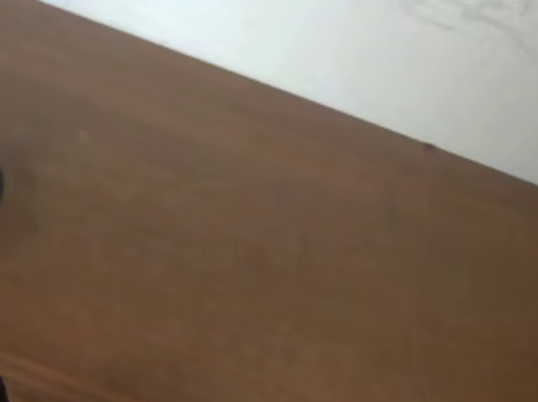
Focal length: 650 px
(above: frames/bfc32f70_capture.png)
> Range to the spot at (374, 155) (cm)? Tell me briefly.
About 57.2 centimeters.
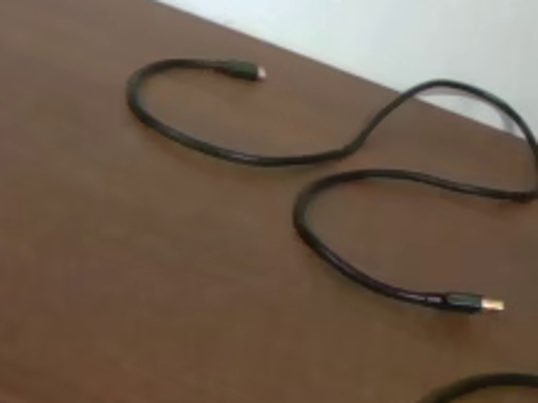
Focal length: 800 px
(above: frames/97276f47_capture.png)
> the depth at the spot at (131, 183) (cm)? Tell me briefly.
Looks like 43.2 centimeters.
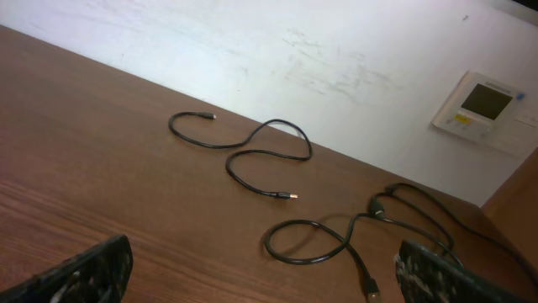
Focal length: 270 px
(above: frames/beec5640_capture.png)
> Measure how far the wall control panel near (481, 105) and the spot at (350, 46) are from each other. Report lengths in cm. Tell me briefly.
Around 29.6 centimeters.
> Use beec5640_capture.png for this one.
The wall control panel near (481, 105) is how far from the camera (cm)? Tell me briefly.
Maybe 55.5 centimeters.
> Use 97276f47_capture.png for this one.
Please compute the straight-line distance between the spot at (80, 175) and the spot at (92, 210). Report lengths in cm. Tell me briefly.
Close to 2.8 centimeters.
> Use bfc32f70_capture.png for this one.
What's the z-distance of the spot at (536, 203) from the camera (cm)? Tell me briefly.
59.4 centimeters from the camera.
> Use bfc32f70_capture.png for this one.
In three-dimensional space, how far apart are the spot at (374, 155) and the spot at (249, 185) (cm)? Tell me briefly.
Looks like 15.3 centimeters.
